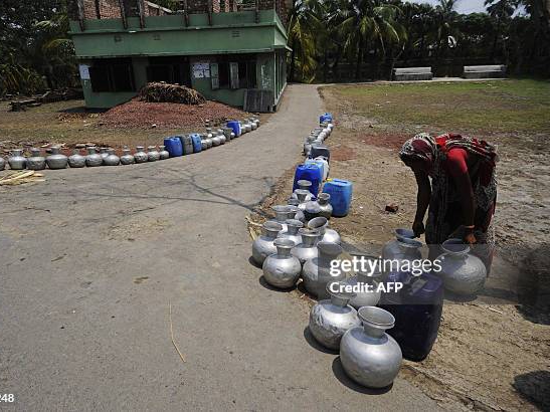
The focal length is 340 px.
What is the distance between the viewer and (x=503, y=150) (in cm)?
1068

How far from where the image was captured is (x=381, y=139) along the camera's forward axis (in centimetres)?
1254

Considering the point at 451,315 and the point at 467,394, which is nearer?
the point at 467,394

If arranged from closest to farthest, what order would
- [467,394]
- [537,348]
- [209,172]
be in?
[467,394]
[537,348]
[209,172]

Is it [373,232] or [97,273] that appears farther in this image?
[373,232]

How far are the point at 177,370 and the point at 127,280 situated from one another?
174 centimetres

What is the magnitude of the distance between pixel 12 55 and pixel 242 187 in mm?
33462

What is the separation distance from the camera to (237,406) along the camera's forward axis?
265 cm

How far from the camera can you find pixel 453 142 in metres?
3.67

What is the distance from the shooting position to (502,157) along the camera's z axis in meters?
9.95

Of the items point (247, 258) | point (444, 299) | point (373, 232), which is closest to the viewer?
point (444, 299)

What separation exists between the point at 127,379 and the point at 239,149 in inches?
380

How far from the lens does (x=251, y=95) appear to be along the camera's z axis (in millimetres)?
20071

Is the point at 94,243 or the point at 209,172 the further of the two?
the point at 209,172

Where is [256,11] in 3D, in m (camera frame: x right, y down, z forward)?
(-0.99, -10.53, 18.41)

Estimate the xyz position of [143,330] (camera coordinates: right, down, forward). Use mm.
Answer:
(-1346, 1266, 3428)

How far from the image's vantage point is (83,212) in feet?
21.1

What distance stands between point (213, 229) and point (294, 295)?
2.23 metres

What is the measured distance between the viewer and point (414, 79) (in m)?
39.4

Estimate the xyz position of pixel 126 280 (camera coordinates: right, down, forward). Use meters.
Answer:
(-1.90, 0.96, 4.28)

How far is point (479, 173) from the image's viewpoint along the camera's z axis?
12.5 feet

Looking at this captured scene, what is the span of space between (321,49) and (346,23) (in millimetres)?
3940

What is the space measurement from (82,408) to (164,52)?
68.1 feet
